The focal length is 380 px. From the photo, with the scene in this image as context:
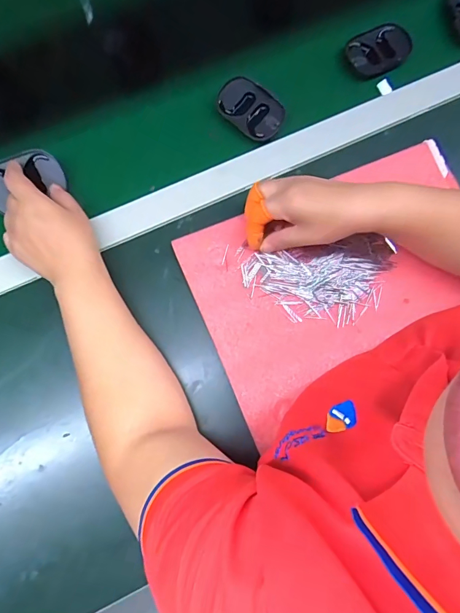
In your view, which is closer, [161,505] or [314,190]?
[161,505]

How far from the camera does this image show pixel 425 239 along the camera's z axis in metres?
0.396

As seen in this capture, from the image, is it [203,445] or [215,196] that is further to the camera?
[215,196]

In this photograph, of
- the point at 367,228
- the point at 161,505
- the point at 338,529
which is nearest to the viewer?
the point at 338,529

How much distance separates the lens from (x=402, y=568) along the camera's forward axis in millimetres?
141

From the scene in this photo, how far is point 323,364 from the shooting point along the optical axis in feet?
1.387

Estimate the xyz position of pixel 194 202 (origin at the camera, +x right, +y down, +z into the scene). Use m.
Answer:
(-0.042, -0.124, 0.472)

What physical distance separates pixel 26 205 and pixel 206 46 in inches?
17.40

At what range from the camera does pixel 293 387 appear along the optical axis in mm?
414

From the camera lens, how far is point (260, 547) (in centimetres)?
17.5

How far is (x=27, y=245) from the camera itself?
405 millimetres

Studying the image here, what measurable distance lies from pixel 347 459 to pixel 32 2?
763mm

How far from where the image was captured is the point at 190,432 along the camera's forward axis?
36.2 cm

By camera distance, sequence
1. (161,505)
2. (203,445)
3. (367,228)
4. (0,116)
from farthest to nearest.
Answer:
(0,116)
(367,228)
(203,445)
(161,505)

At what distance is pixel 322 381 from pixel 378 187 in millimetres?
206

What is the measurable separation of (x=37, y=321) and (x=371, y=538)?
0.397 m

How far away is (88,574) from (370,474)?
0.315m

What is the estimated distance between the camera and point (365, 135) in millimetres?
499

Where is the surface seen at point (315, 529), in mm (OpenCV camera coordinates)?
(40, 104, 171)

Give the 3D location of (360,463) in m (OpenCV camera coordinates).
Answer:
(0.076, 0.092, 0.216)

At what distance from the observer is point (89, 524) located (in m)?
0.381

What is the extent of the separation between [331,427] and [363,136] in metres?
0.392

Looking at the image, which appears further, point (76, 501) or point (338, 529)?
point (76, 501)
